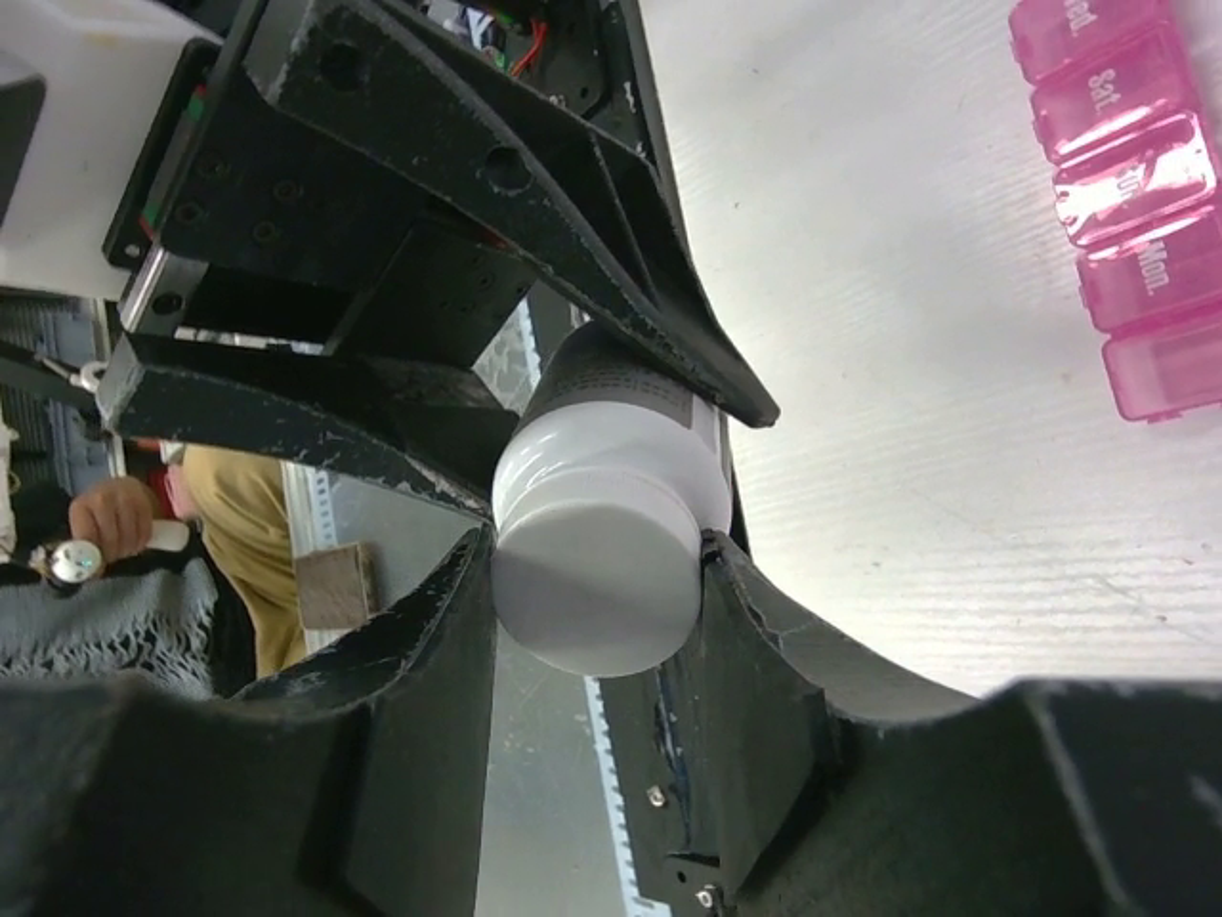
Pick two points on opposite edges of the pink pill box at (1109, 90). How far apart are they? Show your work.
True size ≈ 2.5 cm
Edges: (1096, 58), (1127, 132)
Apparent size = √((1127 - 1096)² + (132 - 58)²) = 80 px
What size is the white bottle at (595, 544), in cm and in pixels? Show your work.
True size ≈ 6.2 cm
Edges: (541, 655), (677, 382)
Apparent size = √((677 - 541)² + (655 - 382)²) = 305 px
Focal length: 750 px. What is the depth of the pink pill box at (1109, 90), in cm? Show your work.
Distance from the camera = focal length · true size / apparent size = 750 · 2.5 / 80 = 23.4 cm
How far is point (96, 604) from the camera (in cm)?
100.5
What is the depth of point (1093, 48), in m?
0.225
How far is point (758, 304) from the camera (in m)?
0.347
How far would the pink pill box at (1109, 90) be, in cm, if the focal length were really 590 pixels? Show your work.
Distance from the camera = focal length · true size / apparent size = 590 · 2.5 / 80 = 18.4 cm
